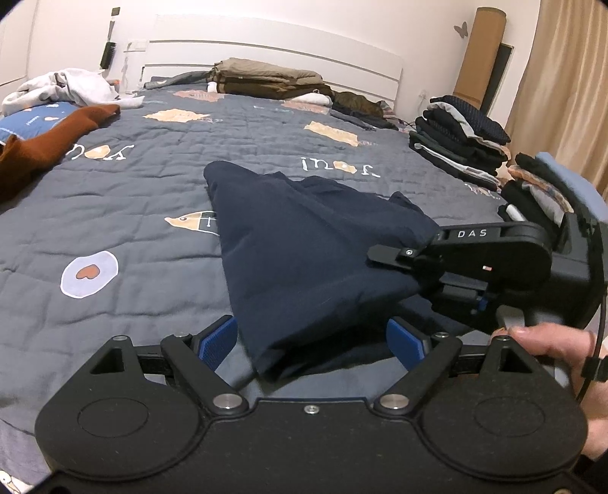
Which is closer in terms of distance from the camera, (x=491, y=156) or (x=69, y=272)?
(x=69, y=272)

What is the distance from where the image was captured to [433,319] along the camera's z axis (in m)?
0.25

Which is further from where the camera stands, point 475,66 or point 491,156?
point 475,66

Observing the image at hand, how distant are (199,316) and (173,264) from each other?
0.233 ft

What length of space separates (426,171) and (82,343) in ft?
2.91

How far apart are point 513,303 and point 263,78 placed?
1.48 m

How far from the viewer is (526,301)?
157 mm

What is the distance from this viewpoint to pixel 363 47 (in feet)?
5.03

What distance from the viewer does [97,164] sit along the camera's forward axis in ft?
1.29

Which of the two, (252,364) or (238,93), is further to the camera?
(238,93)

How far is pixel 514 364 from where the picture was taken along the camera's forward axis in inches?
2.91

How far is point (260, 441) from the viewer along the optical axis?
0.05 metres

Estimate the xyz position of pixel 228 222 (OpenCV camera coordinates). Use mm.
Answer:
(-86, -29, 283)

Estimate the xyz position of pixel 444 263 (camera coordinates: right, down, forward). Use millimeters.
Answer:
(93, 9, 184)

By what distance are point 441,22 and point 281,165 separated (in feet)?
7.03

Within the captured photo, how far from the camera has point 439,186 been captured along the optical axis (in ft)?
2.33

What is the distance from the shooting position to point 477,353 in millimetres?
83

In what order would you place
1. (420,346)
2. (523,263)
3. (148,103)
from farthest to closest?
(148,103) > (523,263) > (420,346)

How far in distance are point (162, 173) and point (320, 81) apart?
4.599 ft

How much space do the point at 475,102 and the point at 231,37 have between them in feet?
5.67

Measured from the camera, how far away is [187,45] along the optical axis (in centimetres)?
125.8

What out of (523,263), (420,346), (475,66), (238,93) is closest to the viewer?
(420,346)

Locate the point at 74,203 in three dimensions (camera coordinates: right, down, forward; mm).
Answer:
(-335, -66, 292)
